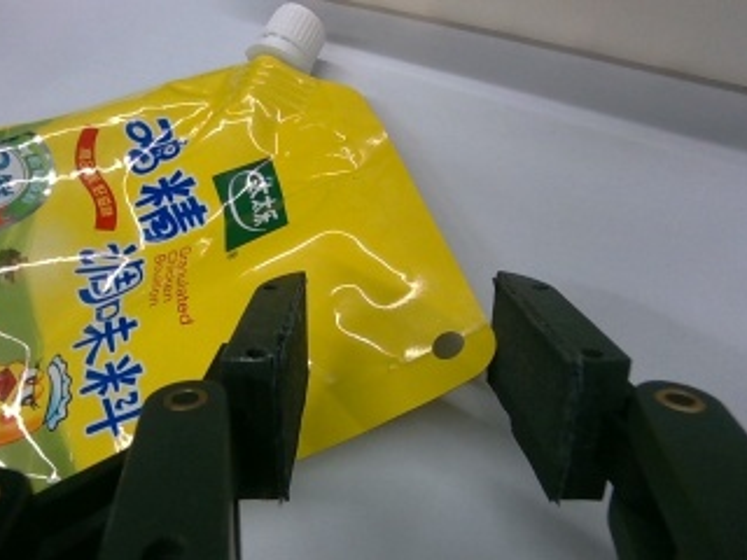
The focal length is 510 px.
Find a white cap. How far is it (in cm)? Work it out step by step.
Position in the image: (292, 38)
Endpoints: (266, 29), (322, 43)
Span in the image = sqrt((322 - 266)**2 + (43 - 29)**2) = 58 px
Physical span ~ 2.0 cm
Depth = focal length * physical span / span in the image = 510 * 2.0 / 58 = 17.6 cm
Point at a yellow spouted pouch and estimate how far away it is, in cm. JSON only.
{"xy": [78, 236], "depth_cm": 15.2}
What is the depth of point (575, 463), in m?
0.072
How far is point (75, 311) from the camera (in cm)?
14.0
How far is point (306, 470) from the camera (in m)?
0.118
